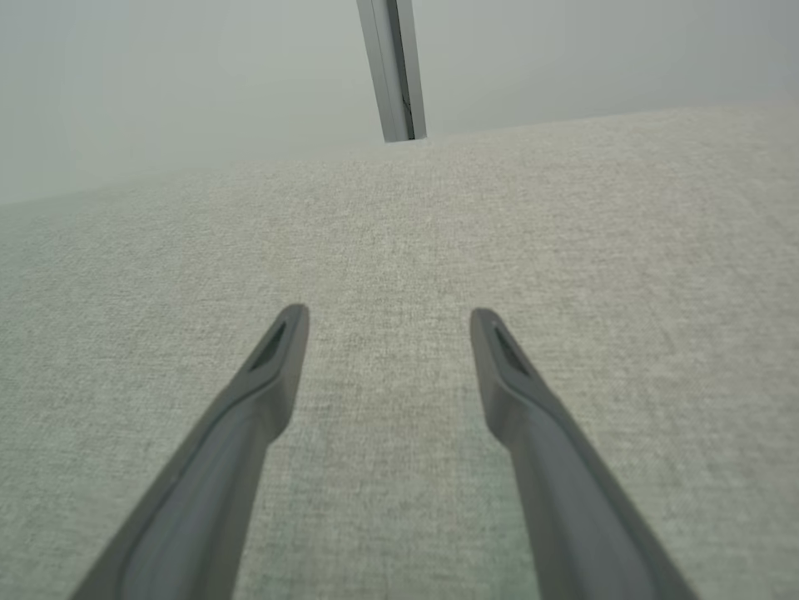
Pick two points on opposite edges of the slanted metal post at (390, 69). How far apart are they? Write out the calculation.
True size ≈ 6.6 cm
Endpoints: (370, 72), (419, 66)
Size in the image = √((419 − 370)² + (72 − 66)²) = 49 px
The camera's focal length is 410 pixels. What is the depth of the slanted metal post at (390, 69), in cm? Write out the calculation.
Depth = focal length × true size / size in the image = 410 × 6.6 / 49 = 55.2 cm
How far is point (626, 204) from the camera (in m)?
0.185
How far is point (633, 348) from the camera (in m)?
0.126
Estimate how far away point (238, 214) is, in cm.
24.5
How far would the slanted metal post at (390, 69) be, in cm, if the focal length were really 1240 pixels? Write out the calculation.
Depth = focal length × true size / size in the image = 1240 × 6.6 / 49 = 167.0 cm
